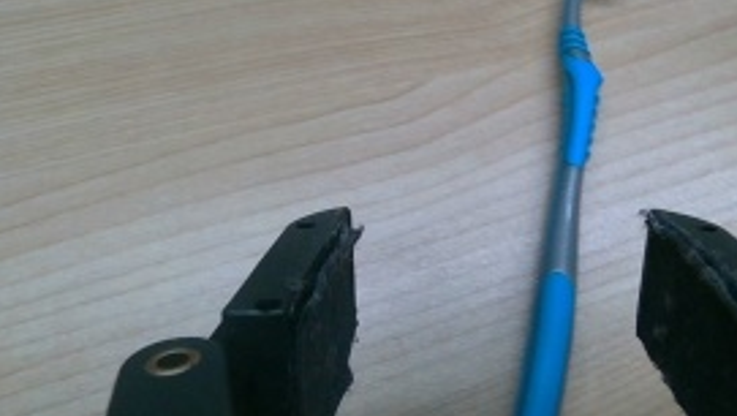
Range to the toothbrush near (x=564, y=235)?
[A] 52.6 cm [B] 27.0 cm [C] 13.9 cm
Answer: [C]
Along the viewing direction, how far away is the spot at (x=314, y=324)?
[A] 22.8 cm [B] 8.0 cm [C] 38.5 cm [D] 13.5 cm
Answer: [B]
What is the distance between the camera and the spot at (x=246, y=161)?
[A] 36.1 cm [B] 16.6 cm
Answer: [B]
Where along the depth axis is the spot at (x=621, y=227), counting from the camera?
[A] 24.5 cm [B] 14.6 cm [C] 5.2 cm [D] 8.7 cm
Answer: [B]
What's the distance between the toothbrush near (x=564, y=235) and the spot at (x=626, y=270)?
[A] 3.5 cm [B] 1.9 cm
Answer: [B]
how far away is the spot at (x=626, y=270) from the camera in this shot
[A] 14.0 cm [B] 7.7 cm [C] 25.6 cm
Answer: [A]
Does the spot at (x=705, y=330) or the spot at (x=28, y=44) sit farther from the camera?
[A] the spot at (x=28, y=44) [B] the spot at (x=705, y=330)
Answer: [A]
